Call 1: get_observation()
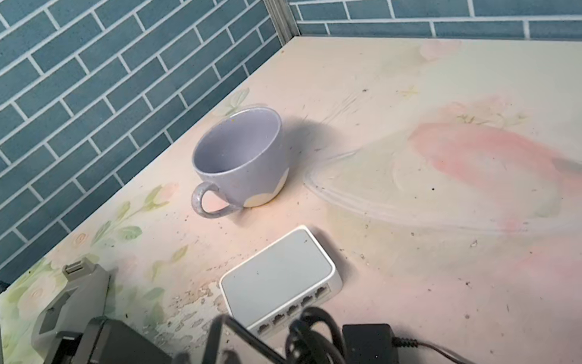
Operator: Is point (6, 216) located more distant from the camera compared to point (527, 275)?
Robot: yes
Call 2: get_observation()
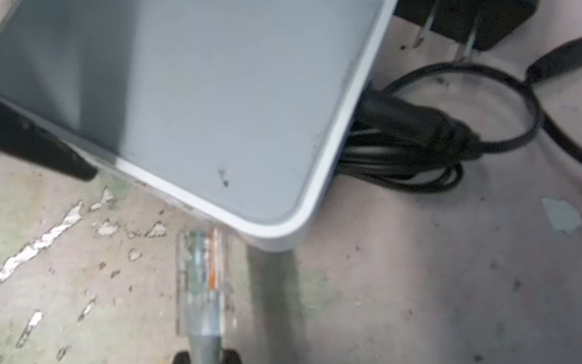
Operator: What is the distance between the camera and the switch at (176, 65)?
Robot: It's 9.6 centimetres away.
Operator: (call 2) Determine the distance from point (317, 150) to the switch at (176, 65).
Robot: I'd say 4.0 centimetres.
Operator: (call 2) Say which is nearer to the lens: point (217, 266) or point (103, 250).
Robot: Point (217, 266) is in front.
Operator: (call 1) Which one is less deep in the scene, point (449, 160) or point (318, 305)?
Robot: Point (318, 305) is the nearer one.
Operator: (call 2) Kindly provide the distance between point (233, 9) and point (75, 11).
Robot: Around 4.5 centimetres.
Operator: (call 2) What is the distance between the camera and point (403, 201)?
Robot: I'd estimate 13.7 centimetres.
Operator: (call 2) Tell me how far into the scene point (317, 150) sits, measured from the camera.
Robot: That's 9.1 centimetres.
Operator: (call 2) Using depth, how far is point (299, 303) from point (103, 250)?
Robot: Around 6.2 centimetres.
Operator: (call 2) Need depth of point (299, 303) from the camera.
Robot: 12.7 centimetres or so.
